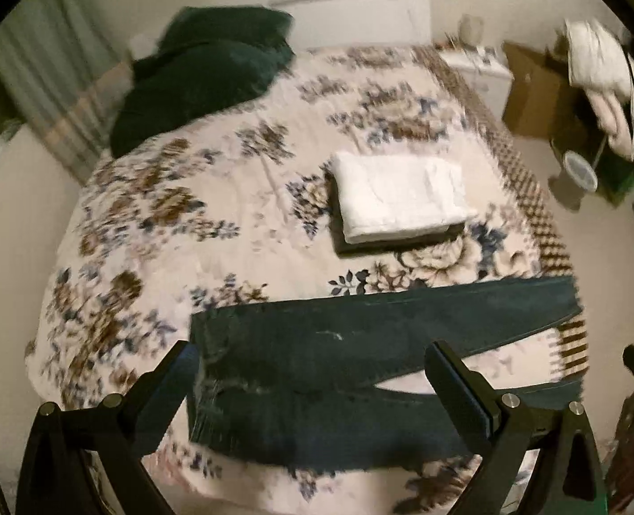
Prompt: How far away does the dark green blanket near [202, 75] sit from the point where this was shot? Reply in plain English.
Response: Looks like 846 mm.

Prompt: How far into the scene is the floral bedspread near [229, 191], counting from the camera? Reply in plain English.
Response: Around 701 mm.

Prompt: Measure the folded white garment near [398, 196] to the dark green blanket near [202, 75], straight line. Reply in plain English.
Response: It's about 928 mm.

